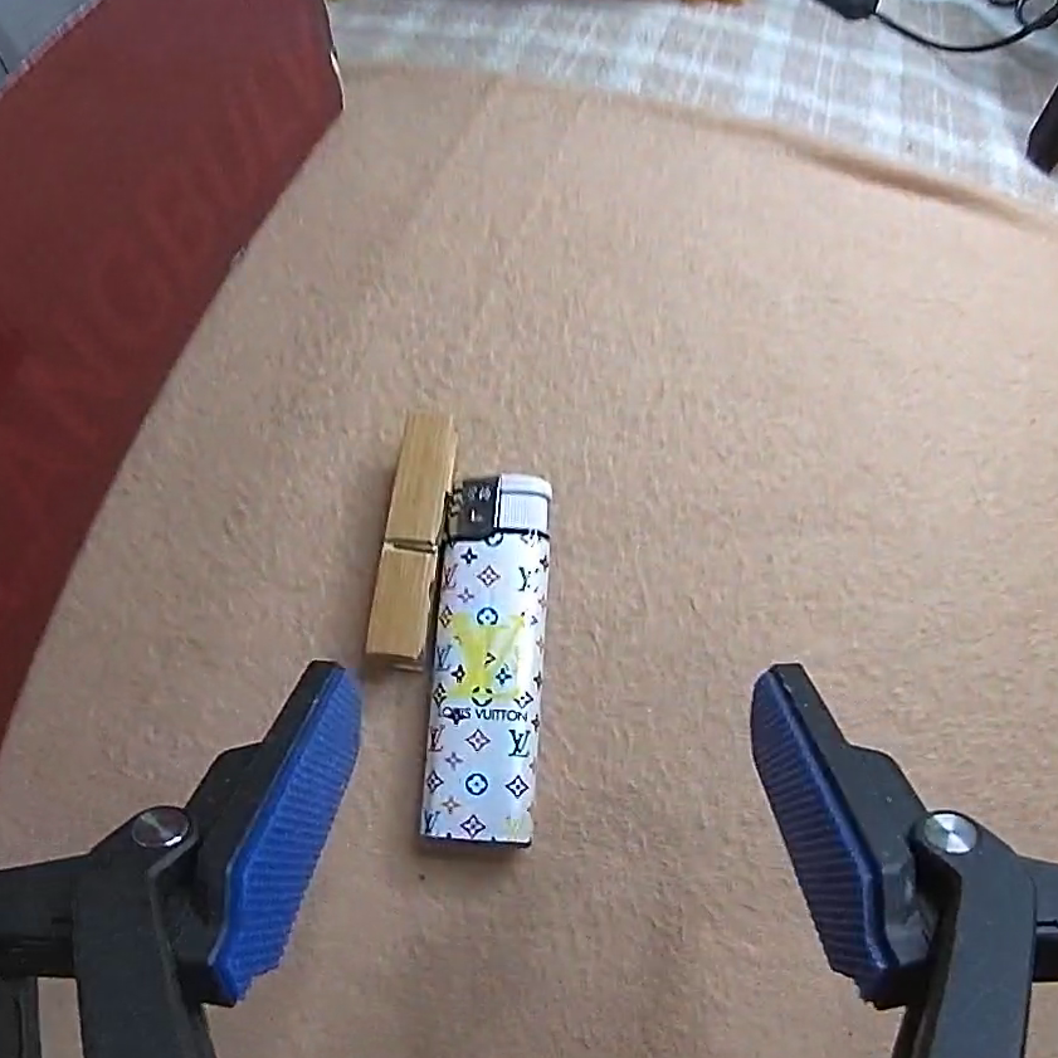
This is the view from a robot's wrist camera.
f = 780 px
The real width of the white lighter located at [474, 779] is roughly 2.3 centimetres.
